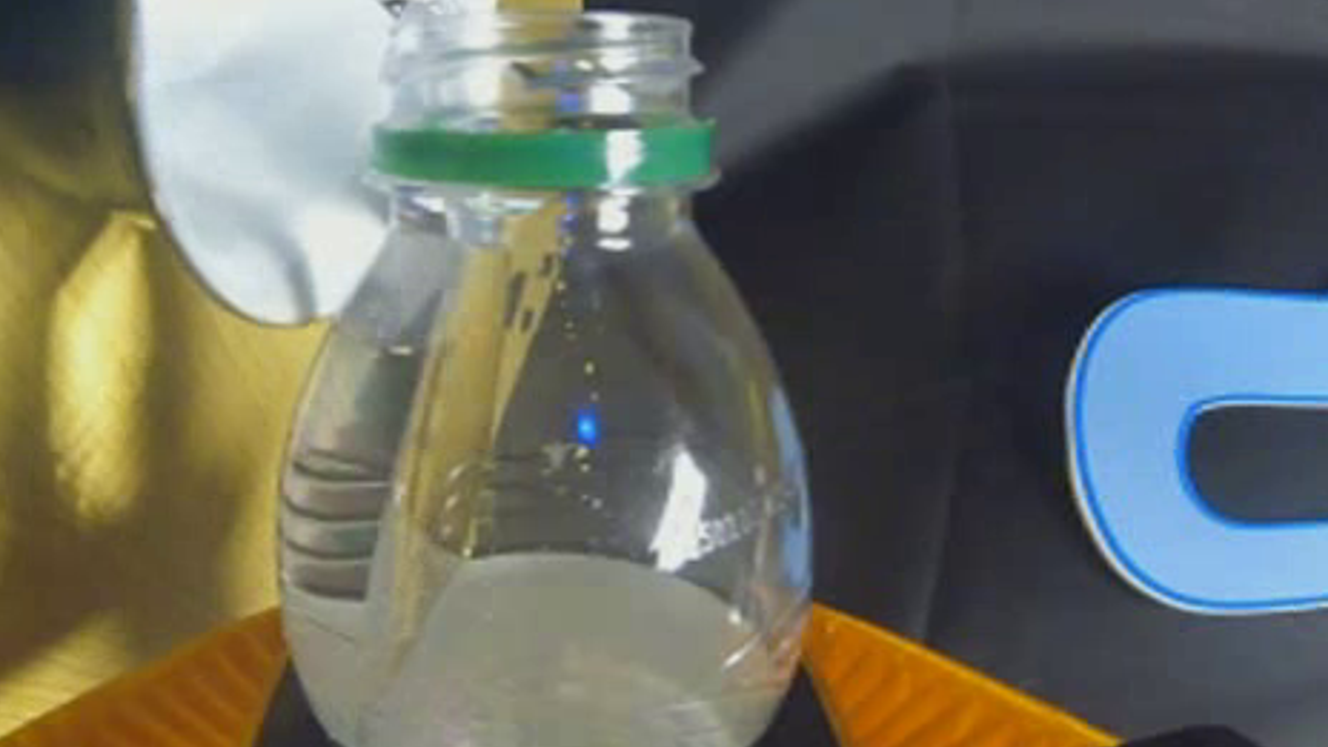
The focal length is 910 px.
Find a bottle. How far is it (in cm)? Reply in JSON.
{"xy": [545, 462], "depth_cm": 8.8}
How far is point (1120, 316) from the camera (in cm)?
45.5
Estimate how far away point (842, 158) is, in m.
0.540
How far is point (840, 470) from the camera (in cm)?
48.6
